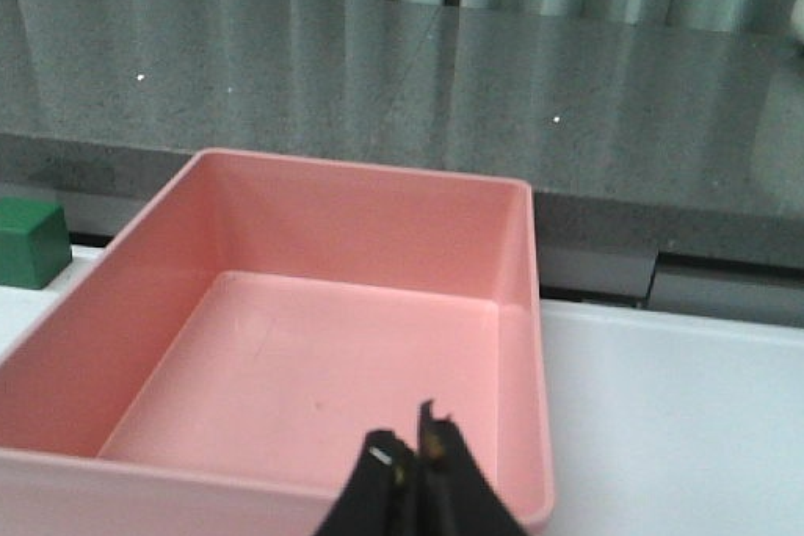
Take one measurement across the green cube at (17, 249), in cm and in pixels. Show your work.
Actual span ≈ 6.7 cm
Opposite edges: (17, 198), (17, 286)
Span in pixels = 286 − 198 = 88 px
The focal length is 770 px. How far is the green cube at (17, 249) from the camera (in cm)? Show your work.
Distance from the camera = focal length × actual span / span in pixels = 770 × 6.7 / 88 = 58.6 cm
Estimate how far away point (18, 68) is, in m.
0.72
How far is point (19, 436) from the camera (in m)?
0.35
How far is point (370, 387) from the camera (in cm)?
49.1
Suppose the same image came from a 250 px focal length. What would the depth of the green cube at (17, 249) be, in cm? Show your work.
Distance from the camera = focal length × actual span / span in pixels = 250 × 6.7 / 88 = 19.0 cm
